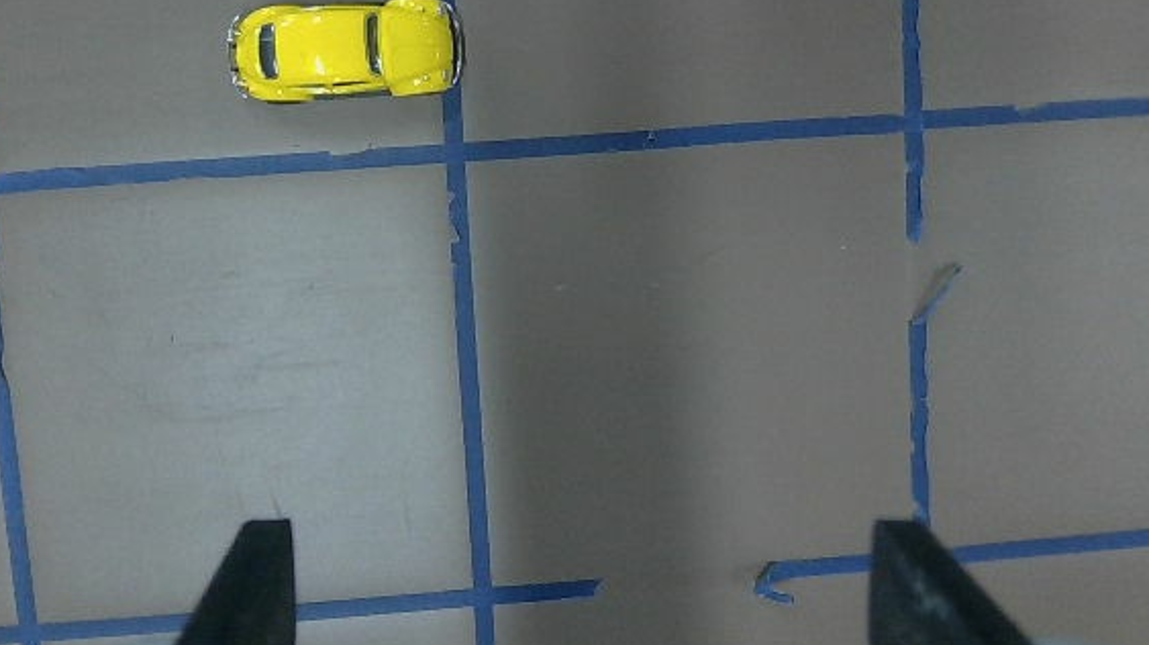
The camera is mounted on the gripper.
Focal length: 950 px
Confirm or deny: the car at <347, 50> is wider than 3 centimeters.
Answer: Yes.
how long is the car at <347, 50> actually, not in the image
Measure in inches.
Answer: Roughly 4.4 inches.
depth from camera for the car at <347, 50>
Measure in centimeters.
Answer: Roughly 44.3 centimeters.
